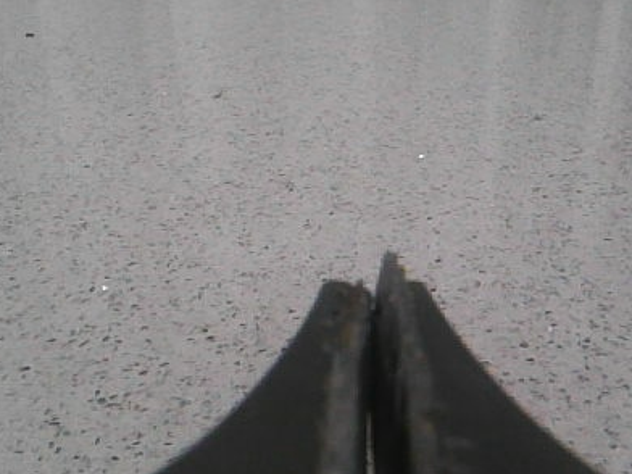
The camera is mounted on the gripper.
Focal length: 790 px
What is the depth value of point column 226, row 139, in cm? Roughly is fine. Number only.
40
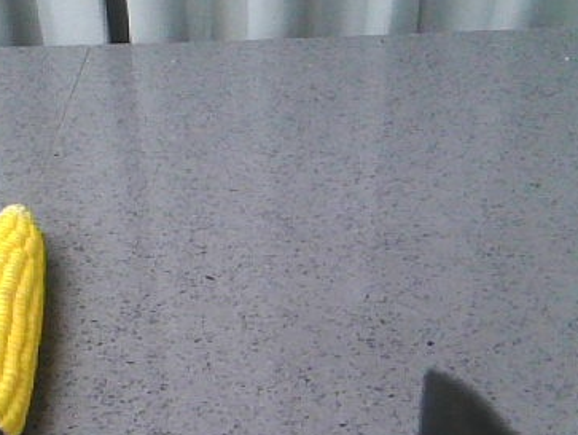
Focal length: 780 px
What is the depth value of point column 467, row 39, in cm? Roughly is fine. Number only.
74
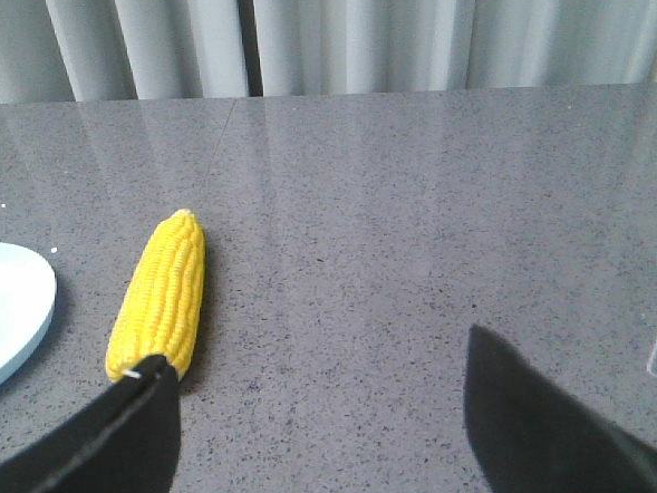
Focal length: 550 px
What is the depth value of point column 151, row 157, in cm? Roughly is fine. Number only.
61
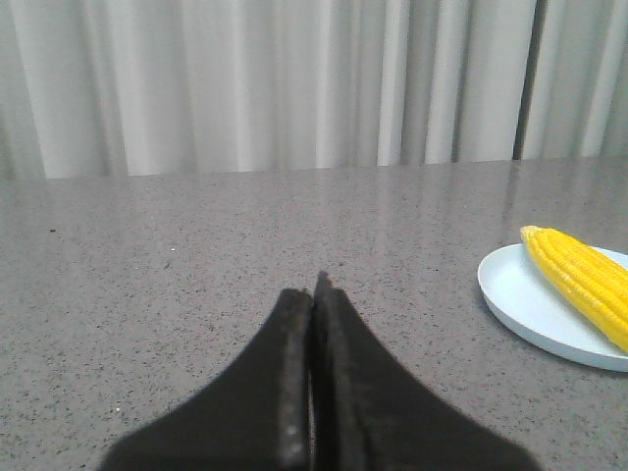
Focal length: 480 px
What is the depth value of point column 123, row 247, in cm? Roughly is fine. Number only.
54
